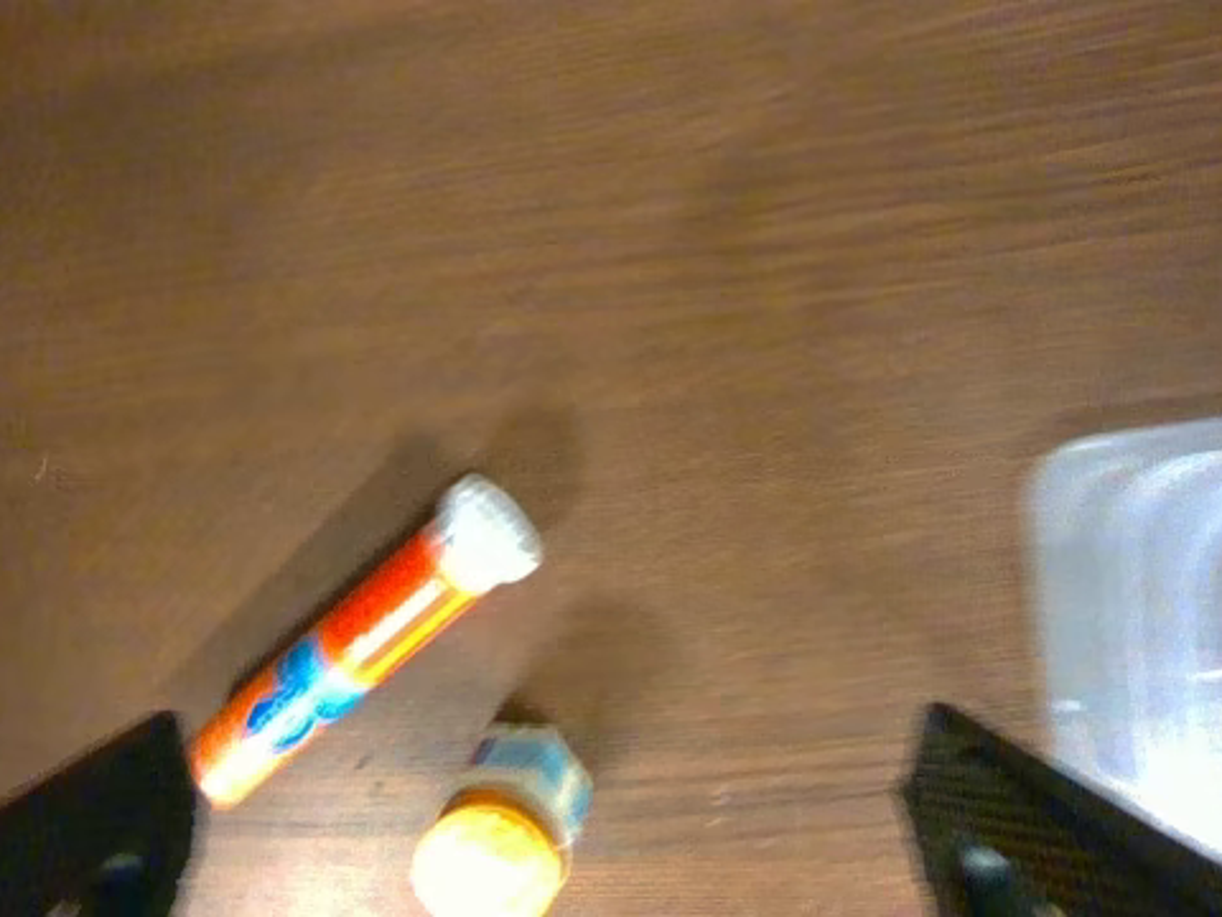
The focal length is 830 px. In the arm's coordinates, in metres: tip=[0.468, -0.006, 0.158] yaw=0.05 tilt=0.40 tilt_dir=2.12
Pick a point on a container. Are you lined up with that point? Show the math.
Container: pixel (1200, 518)
Where the gripper would land: (663, 512)
Gap right in the picture ~ 0.148 m
Gap up in the picture ~ 0.005 m
Picture right, in the arm's axes = (cos(yaw), sin(yaw)) = (cos(0.05), sin(0.05)) = (0.999, 0.050)
Picture up, in the arm's axes = (-sin(yaw), cos(yaw)) = (-0.050, 0.999)
Move = gap right * picture right + gap up * picture up = 0.148 * (0.999, 0.050) + 0.005 * (-0.050, 0.999) = (0.148, 0.012) m
Target = tip + move = (0.468, -0.006) + (0.148, 0.012) = (0.616, 0.006) m
Distance to move = sqrt(0.148**2 + 0.012**2) = 0.148 m
Lined up (within 0.02 m)? 0.148 >= 0.02, so no
